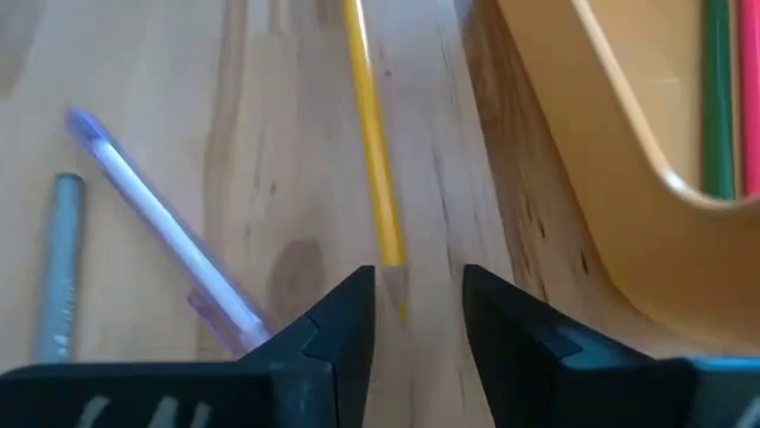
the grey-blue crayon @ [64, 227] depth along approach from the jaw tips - 20 millimetres
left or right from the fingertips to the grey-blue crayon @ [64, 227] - left
